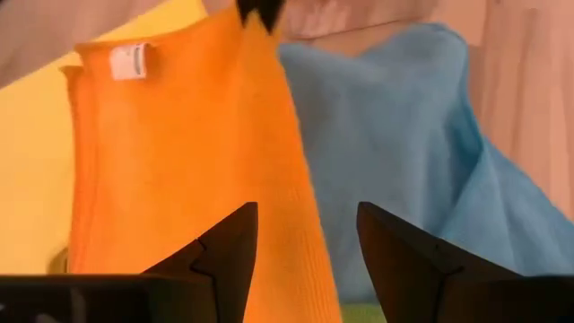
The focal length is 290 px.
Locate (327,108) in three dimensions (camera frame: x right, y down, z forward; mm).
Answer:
(27, -34, 182)

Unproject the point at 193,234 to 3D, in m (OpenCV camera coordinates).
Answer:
(-0.054, 0.042, 0.171)

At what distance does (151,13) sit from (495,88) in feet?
0.977

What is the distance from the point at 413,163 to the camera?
173mm

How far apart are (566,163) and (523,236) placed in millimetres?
69

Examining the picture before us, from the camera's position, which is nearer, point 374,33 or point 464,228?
point 464,228

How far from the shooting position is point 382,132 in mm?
174

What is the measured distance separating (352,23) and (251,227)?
235 millimetres

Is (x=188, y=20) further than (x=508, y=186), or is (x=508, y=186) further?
(x=188, y=20)

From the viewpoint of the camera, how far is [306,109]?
0.184 m

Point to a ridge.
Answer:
[279, 161]

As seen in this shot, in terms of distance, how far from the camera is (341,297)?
0.168 metres

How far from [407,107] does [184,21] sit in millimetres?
195

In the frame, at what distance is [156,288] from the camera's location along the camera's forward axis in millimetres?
35

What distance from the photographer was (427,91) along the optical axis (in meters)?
0.178

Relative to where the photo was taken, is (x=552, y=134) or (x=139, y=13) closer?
(x=552, y=134)

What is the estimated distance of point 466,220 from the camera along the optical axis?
17.4cm

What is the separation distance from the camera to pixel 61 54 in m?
0.279
